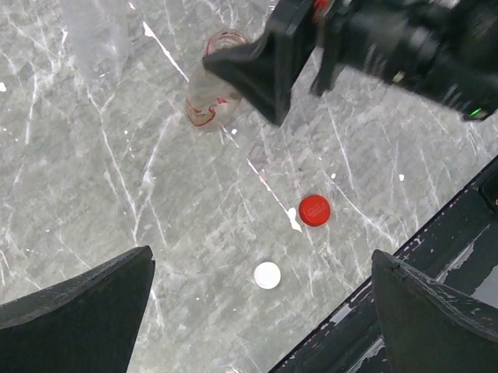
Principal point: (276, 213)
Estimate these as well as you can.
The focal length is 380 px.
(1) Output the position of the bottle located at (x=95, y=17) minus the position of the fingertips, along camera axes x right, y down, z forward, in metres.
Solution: (-0.213, -0.253, 0.304)
